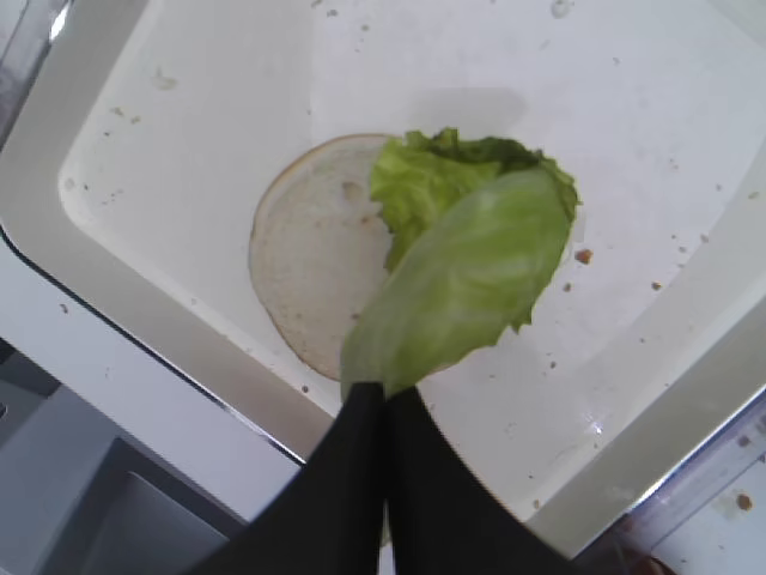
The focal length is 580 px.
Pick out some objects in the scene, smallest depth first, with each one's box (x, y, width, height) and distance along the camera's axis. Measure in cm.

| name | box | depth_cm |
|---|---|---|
| round white tortilla | [249, 134, 142, 246] | 21.0 |
| white tray | [0, 0, 766, 555] | 22.6 |

